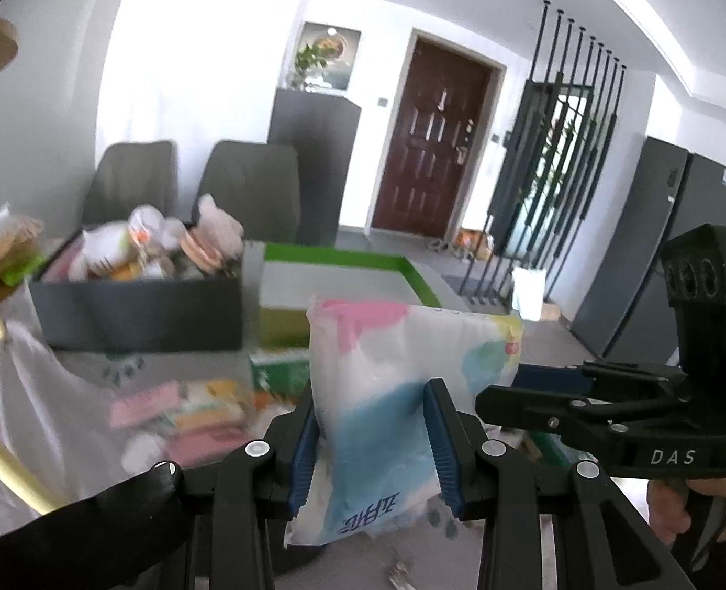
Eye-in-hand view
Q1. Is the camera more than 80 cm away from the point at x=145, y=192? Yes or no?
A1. Yes.

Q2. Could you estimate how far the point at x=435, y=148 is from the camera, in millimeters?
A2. About 2988 mm.

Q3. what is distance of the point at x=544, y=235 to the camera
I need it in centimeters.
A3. 230.0 cm, roughly.

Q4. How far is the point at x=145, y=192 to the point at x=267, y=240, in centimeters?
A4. I get 69.9 cm.

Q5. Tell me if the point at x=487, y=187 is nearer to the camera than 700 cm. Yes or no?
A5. Yes.

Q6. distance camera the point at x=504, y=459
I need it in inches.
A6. I'd say 2.6 in.

